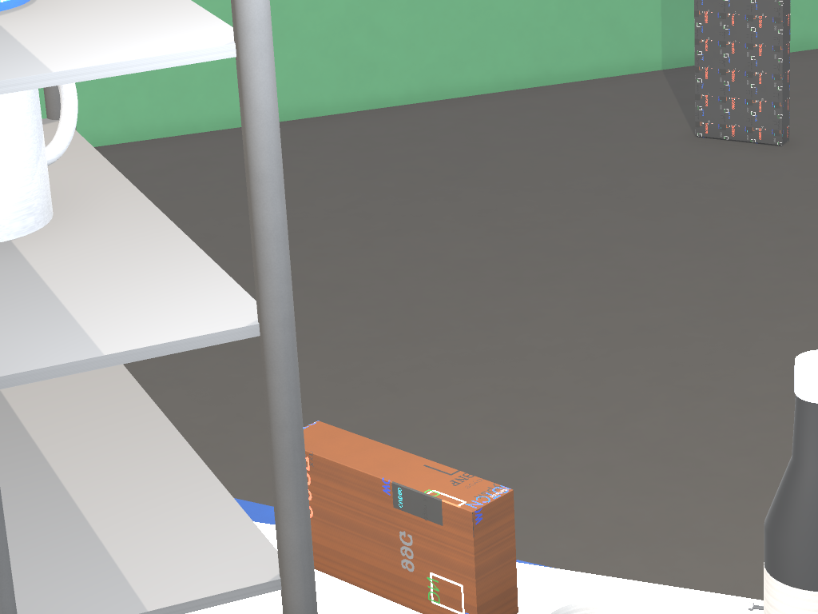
[request] Is it point (169, 572) or the box seen at (409, 526) that's closer to the camera?
[reply] point (169, 572)
[request] How far does the camera sit from point (662, 507)? (Unit: metres) Digits only.
[reply] 2.92
[request] Tell me how far into the scene the mug seen at (29, 159) sits, measured from the camera. (Unit: metres) Digits only.
[reply] 1.21
[request] If I'm looking through this camera, how far away is point (804, 248)? (Unit: metres) Digits only.
[reply] 3.79
[request] How far does point (303, 593) lie from the point of view of this shot? (Unit: metres) Digits only.
[reply] 1.12
